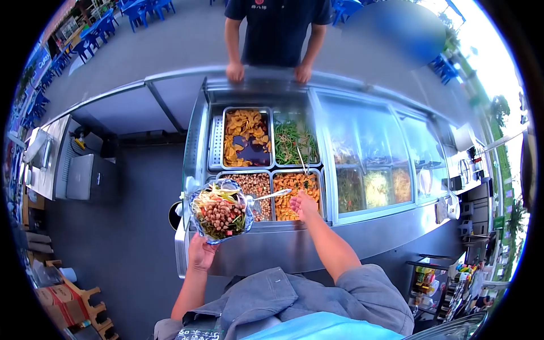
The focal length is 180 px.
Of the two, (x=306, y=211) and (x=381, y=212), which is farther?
(x=381, y=212)

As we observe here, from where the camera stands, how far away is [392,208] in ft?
2.508

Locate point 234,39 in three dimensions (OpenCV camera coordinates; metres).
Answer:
(-0.183, -0.670, 0.699)

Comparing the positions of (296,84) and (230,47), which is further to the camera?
(296,84)

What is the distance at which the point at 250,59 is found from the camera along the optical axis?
31.41 inches

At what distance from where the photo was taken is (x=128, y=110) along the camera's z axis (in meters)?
1.274

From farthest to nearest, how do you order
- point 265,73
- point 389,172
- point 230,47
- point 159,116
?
point 159,116 → point 389,172 → point 265,73 → point 230,47

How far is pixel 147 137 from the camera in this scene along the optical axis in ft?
4.813

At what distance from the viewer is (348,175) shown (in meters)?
1.002

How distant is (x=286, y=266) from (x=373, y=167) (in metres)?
0.827

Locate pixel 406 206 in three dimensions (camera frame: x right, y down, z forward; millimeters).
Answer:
(814, 217, 790)

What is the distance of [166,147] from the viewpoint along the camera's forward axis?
4.884ft

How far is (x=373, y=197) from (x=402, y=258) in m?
1.487

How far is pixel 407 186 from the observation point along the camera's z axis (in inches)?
40.25

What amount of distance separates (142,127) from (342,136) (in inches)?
72.56

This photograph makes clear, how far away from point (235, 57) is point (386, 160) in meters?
1.204

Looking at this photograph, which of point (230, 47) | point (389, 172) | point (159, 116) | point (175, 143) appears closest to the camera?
point (230, 47)

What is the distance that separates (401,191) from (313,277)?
926mm

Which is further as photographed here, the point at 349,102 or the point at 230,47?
the point at 349,102

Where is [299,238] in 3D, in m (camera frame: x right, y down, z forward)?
(0.139, 0.313, 0.753)

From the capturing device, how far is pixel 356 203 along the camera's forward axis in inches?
38.25

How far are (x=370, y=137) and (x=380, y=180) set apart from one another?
29.9 cm

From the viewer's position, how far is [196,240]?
1.540 feet
